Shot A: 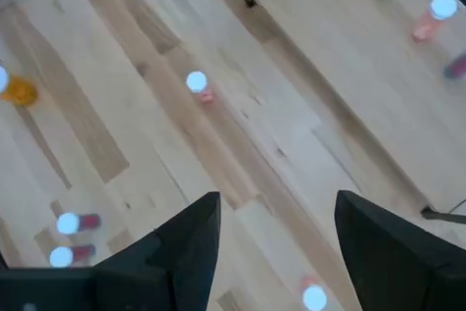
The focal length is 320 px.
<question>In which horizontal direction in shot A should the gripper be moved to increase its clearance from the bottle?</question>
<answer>Left</answer>
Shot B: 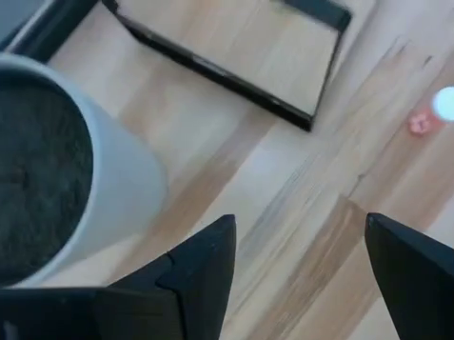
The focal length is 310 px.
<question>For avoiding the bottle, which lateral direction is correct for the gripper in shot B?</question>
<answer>Left</answer>
